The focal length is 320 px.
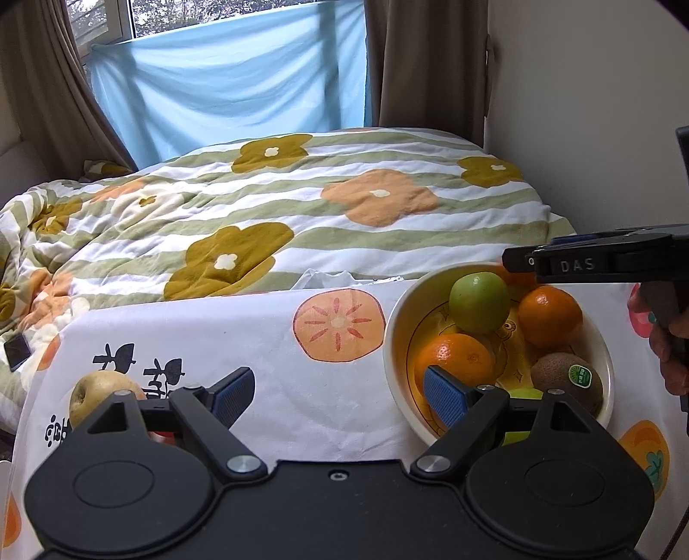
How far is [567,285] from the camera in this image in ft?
1.002

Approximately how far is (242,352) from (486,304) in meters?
0.210

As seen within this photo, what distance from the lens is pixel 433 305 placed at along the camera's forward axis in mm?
278

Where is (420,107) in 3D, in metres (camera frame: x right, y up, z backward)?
(0.353, 0.831, -1.189)

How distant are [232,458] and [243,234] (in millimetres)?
692

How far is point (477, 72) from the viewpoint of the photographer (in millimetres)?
1006

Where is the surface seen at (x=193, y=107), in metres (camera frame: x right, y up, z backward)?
(-0.675, 0.890, -1.189)

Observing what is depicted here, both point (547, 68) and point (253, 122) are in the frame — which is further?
point (253, 122)

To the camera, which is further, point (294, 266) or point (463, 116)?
point (463, 116)

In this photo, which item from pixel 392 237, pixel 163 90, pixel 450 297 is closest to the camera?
pixel 450 297

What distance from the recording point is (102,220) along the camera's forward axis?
0.809 m

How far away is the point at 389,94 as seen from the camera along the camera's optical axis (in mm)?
1145

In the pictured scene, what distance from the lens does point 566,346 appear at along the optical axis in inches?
8.70

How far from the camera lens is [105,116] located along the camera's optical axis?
1.066 m

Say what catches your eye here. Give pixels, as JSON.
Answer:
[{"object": "pear", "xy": [97, 396]}]

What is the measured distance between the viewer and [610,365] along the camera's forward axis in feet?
0.633

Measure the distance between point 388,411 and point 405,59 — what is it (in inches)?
52.66

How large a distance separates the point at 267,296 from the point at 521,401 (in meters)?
0.266
